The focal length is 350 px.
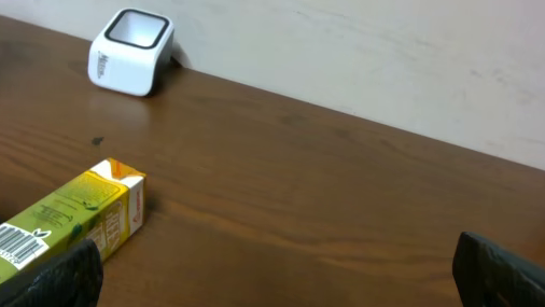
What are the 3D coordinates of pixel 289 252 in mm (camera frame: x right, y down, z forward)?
(15, 90, 322)

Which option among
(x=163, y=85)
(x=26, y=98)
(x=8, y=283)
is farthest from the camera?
(x=163, y=85)

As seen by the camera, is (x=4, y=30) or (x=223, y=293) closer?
(x=223, y=293)

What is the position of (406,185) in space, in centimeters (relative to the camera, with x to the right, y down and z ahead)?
(18.1, 4.3, 47.4)

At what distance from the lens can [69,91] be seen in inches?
17.78

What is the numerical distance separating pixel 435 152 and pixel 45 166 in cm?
55.1

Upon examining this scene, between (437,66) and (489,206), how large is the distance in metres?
0.235

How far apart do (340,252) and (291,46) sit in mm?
362

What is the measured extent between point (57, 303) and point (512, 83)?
0.686 meters

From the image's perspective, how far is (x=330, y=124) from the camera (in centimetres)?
56.9

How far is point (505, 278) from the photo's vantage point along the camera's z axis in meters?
0.077

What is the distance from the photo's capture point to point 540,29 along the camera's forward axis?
1.743ft

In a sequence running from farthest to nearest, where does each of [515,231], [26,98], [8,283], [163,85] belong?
[163,85], [515,231], [26,98], [8,283]

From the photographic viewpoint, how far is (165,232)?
0.997 ft

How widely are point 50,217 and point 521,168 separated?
715 mm

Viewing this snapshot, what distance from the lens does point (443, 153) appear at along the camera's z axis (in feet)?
1.927

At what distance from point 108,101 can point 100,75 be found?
1.66 inches

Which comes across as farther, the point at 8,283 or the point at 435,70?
the point at 435,70

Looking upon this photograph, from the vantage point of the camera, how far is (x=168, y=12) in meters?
0.564

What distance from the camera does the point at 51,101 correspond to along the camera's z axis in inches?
16.54

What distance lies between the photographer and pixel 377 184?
45.4 centimetres

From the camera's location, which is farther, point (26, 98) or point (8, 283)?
point (26, 98)

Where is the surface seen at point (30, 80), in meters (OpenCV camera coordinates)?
(-0.315, -0.096, 0.447)
